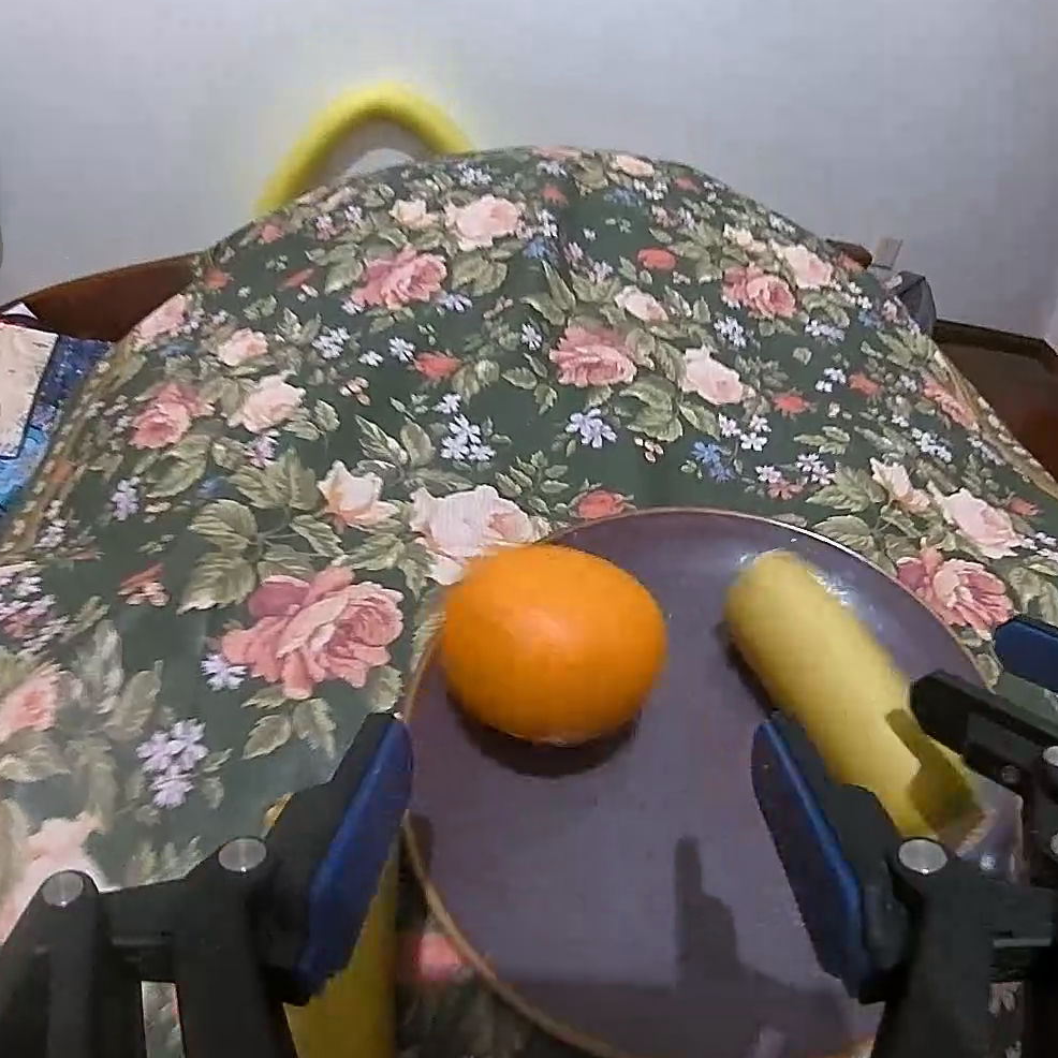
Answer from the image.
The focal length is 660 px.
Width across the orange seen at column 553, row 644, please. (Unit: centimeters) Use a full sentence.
The orange seen at column 553, row 644 is approximately 6.0 cm in width.

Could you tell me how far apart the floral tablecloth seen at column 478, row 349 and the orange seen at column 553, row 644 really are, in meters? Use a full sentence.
The distance from the floral tablecloth seen at column 478, row 349 to the orange seen at column 553, row 644 is 0.222 m.

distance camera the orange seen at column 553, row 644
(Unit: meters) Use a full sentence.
The orange seen at column 553, row 644 sits 0.164 m from the camera.

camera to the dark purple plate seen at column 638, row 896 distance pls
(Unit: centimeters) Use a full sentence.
The depth of the dark purple plate seen at column 638, row 896 is 16.1 cm.

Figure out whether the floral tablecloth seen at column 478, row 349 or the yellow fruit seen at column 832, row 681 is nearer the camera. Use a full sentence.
Between the floral tablecloth seen at column 478, row 349 and the yellow fruit seen at column 832, row 681, the nearer to the camera turns out to be the yellow fruit.

